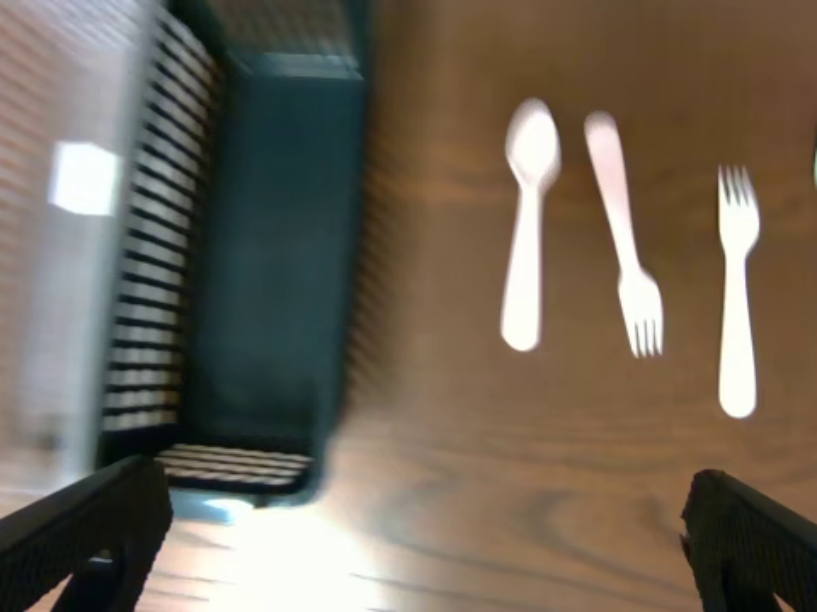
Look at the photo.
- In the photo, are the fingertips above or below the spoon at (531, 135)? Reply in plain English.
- The fingertips appear below the spoon at (531, 135) in the photo.
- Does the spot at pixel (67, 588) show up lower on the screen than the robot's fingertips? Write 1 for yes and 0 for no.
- 1.
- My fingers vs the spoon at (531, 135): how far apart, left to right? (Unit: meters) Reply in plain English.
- Centering the tool tip on the spoon at (531, 135) calls for a sideways translation of 0.073 meters right.
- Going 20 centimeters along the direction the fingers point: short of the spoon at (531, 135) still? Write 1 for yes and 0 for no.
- 1
